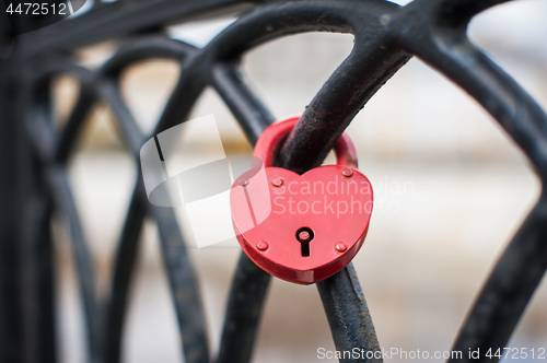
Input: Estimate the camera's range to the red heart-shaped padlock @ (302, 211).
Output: Around 22.2 cm
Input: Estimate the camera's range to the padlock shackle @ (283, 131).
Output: Around 24.8 cm
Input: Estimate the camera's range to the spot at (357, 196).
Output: Around 22.0 cm
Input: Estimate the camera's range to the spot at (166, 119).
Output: Around 33.8 cm
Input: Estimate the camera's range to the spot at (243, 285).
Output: Around 27.0 cm
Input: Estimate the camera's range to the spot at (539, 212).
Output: Around 18.1 cm
